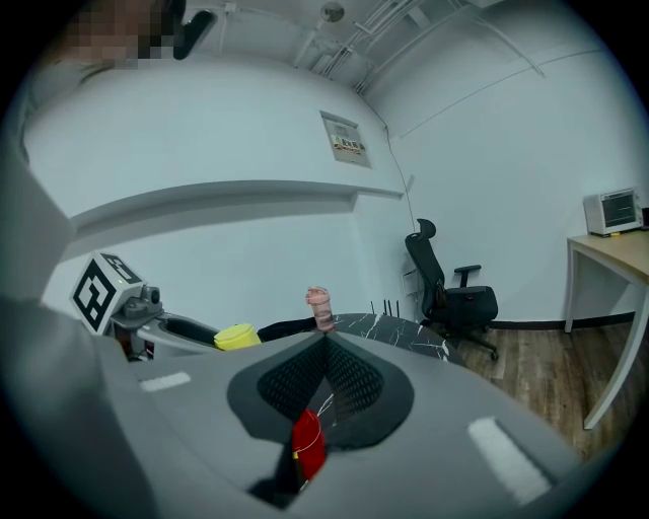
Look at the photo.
- Depth of the point at <285, 125> from the viewer? Give it in inches.
= 31.7
- Which lies at a shorter distance from the camera: the point at <191, 265> or the point at <429, 142>?
= point at <191, 265>
- Out of the point at <384, 207> and the point at <271, 270>, which is closer in?
= point at <271, 270>
- Which one is closer to the lens, the point at <397, 122> or the point at <197, 231>, in this image?
= point at <197, 231>
- Length of the straight line joining the point at <271, 270> and the point at <429, 142>? Give it in inches.
= 70.2
- Give the 3D distance separating the point at <191, 265> and the point at <397, 122>. Give it in inches.
= 87.9
